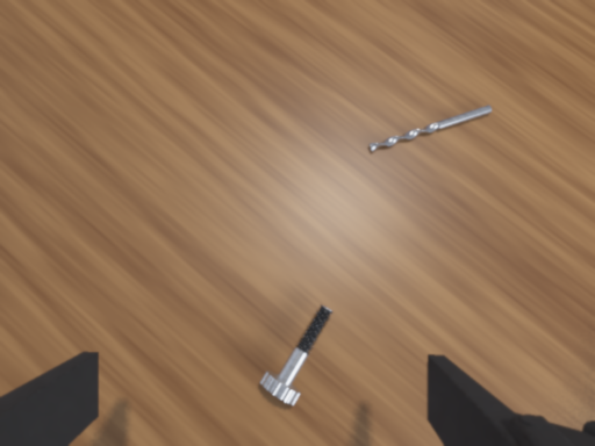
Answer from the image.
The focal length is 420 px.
Guess how far the bolt @ <295, 361> is from the lens. I need it in cm. Leave out the unit. Answer: 19.6
Depth reading at point <45, 60>? I need it in cm. Leave out the unit. Answer: 24.0
how much further is point <203, 4> than point <357, 403> from the cam
I need it in cm. Leave out the unit. Answer: 4.4
Given 10 cm, is point <407, 354> nearer the camera than that? Answer: No
Need depth of point <156, 222> from the camera. I need it in cm. Leave out the unit. Answer: 22.2
How far away from the viewer does point <43, 143> sit? I need it in cm. Leave out the unit. Answer: 23.0
